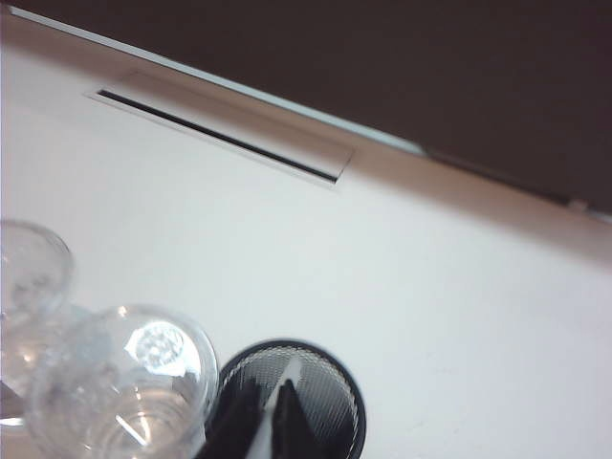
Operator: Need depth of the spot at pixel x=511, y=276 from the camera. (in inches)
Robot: Roughly 19.7 inches
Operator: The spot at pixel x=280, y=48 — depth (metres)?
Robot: Roughly 0.632 metres
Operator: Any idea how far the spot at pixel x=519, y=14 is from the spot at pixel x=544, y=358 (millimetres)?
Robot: Roughly 370 millimetres
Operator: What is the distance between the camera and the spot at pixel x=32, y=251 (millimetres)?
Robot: Roughly 252 millimetres
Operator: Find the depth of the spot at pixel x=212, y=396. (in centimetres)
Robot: Roughly 23.0 centimetres
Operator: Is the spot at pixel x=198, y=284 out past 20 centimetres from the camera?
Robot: Yep
